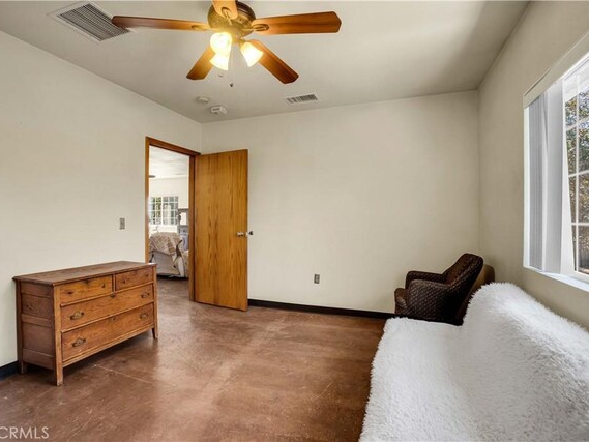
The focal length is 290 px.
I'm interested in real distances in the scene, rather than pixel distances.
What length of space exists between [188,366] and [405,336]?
5.49ft

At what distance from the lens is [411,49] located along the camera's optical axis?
2.36 meters

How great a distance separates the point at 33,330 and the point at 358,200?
3.24 m

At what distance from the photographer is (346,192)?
3.56m

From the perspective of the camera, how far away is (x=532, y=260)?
1894 mm

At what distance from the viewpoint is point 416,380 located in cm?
139

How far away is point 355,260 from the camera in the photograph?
139 inches

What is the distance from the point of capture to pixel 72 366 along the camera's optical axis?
7.40 ft

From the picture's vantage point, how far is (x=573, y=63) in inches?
55.4

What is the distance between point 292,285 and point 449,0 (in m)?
3.12

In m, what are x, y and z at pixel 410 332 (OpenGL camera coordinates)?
(0.78, -0.75, -1.97)

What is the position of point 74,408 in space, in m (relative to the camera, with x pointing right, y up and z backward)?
(-1.38, -1.17, -1.76)

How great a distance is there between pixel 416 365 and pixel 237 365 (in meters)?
1.41

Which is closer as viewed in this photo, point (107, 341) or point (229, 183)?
point (107, 341)

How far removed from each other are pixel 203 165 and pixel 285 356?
2.76 m

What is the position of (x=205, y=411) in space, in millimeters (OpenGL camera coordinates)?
(-550, -1171, -1755)

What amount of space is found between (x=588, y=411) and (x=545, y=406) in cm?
15

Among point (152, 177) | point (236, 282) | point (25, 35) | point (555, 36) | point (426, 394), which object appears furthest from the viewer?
point (152, 177)

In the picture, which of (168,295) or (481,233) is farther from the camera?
(168,295)

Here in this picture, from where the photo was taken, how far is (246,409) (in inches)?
70.1

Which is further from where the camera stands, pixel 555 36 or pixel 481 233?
pixel 481 233

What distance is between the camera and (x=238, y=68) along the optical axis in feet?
8.56

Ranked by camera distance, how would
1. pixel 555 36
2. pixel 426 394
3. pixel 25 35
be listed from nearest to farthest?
pixel 426 394
pixel 555 36
pixel 25 35
